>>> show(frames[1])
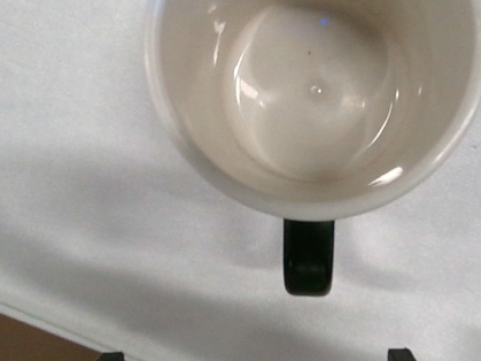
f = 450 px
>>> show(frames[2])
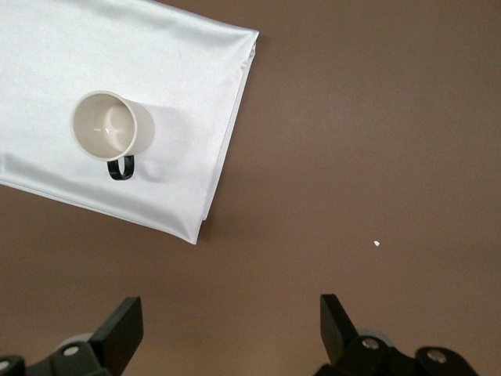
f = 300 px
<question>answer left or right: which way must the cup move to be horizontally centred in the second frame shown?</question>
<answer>right</answer>
